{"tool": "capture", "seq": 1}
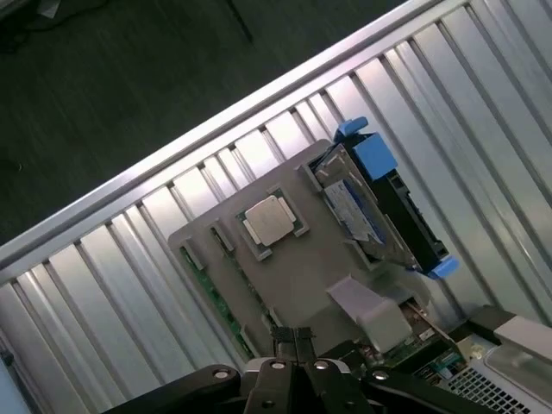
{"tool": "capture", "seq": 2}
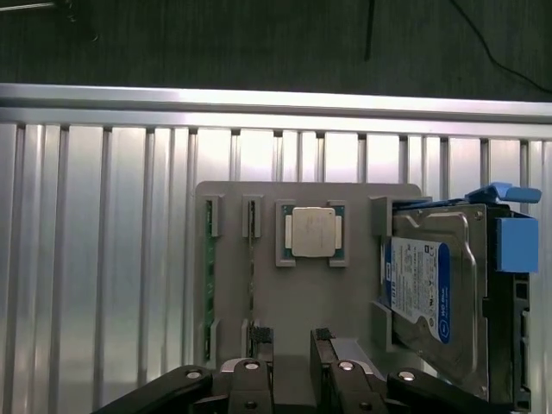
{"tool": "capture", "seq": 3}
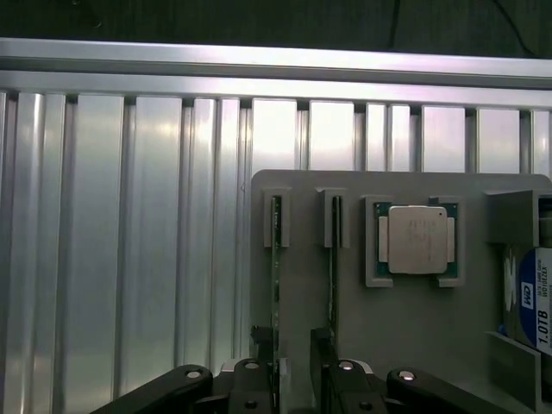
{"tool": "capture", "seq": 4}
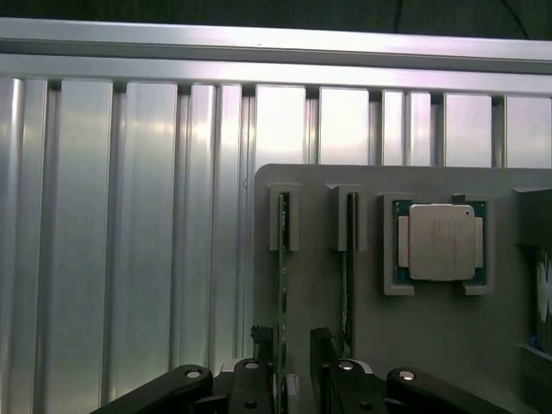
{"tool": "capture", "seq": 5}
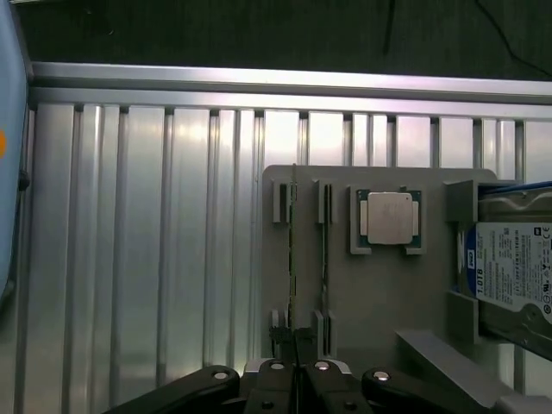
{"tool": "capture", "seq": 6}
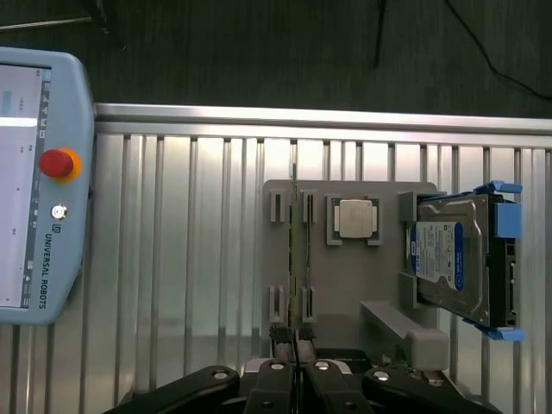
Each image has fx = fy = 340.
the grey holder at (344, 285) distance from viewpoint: 40cm
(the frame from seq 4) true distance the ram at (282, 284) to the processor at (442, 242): 9cm
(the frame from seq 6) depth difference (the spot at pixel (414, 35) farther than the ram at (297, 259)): 91cm
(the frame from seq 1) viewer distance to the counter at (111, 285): 37cm
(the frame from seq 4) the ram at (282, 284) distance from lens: 18cm
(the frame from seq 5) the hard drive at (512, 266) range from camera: 23cm
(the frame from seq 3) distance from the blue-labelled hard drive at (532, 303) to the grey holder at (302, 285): 14cm
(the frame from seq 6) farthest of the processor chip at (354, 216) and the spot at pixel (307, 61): The spot at pixel (307, 61)
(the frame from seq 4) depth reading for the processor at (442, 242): 19cm
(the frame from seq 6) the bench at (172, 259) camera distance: 40cm
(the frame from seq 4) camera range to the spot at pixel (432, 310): 20cm
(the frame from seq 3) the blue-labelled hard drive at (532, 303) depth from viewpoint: 20cm
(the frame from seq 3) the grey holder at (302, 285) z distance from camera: 22cm
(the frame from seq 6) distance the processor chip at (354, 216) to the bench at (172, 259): 22cm
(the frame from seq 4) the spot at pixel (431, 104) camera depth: 22cm
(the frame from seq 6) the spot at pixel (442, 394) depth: 9cm
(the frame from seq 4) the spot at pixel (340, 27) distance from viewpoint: 108cm
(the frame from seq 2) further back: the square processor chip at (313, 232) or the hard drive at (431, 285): The square processor chip
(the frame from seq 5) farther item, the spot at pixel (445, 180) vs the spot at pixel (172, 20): The spot at pixel (172, 20)
